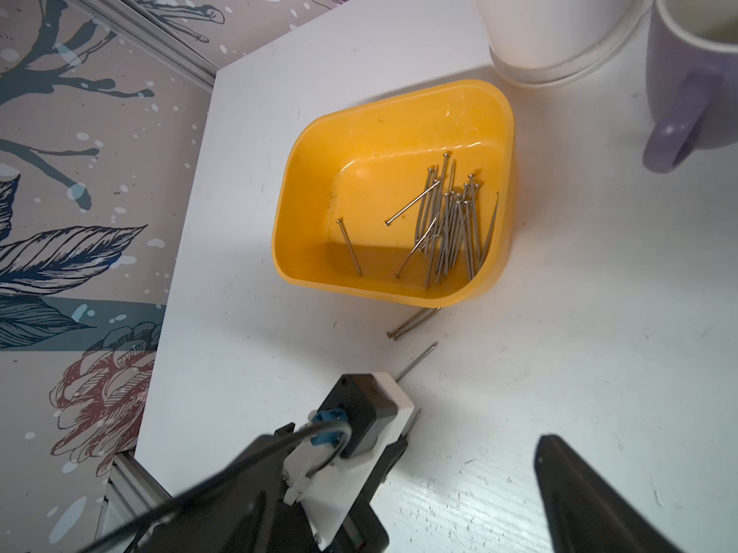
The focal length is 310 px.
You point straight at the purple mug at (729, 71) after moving 0.138m to the right and 0.101m up.
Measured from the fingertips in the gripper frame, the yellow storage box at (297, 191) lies 0.123m to the left, 0.010m up and 0.282m forward.
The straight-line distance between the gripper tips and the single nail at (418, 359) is 0.198m.
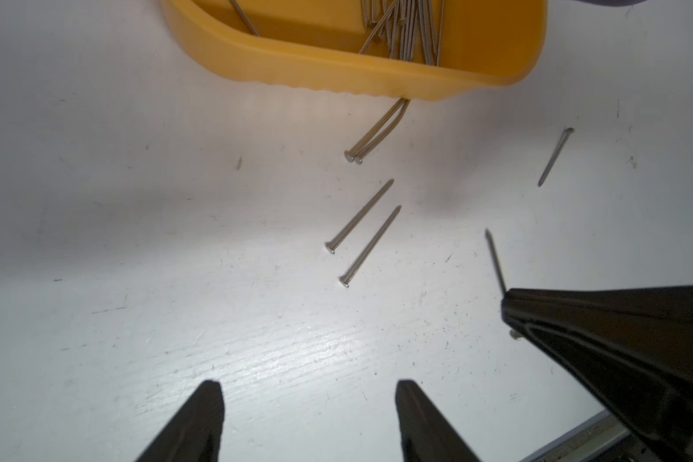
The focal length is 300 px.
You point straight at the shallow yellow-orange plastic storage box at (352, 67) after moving 0.019m to the right and 0.087m up.
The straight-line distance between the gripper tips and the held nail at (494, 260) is 0.250m.
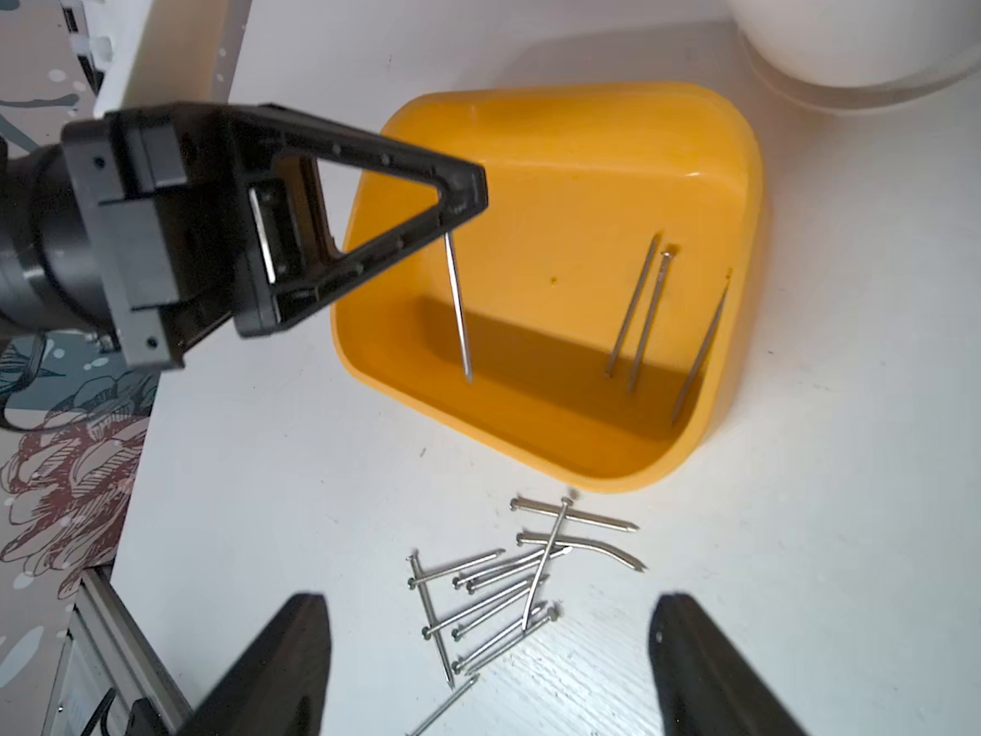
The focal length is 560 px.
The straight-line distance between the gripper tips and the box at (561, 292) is 0.243m.
